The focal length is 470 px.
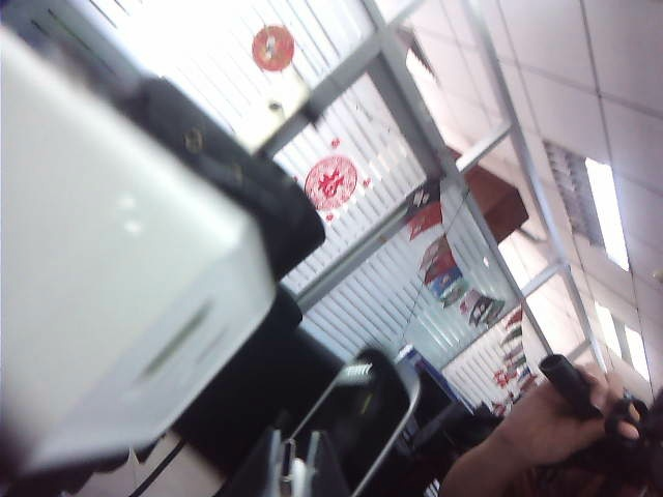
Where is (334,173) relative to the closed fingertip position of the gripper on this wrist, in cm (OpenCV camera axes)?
(-1.8, -36.3, 191.6)

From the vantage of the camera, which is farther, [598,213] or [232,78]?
[598,213]

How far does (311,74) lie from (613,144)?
1.376 meters

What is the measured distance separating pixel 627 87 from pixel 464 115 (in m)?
1.290

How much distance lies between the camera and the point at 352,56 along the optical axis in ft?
5.901

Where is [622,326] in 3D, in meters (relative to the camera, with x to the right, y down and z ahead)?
(1.991, 0.547, 3.349)

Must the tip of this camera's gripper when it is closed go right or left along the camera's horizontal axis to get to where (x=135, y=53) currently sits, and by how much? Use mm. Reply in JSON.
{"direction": "left", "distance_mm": 642}

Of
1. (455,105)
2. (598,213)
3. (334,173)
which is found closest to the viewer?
(334,173)

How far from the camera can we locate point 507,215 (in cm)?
283.0

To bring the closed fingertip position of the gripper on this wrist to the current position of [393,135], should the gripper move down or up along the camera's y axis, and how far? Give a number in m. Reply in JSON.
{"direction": "up", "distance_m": 0.530}

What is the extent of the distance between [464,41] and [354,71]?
3.161 ft

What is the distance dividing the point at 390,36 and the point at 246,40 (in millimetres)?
557

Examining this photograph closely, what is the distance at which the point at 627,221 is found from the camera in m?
2.418

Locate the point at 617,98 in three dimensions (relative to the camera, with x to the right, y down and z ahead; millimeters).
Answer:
(1107, -602, 1889)

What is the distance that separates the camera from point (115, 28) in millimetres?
1451

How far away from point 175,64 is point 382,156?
90.3cm

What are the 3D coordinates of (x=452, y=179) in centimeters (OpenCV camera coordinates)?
(52.6, -32.9, 222.0)

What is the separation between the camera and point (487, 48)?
6.633 feet

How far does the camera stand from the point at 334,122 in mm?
1903

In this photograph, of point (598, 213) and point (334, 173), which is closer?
point (334, 173)

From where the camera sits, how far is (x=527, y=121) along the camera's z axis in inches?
101.32

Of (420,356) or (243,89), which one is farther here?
(420,356)

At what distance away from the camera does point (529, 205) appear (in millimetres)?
2818

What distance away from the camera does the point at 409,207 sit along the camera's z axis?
220.8cm

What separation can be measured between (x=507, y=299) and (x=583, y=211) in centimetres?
66.4

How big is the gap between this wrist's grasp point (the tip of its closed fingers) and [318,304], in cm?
220.7

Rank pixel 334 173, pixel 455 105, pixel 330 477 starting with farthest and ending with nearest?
pixel 455 105
pixel 334 173
pixel 330 477
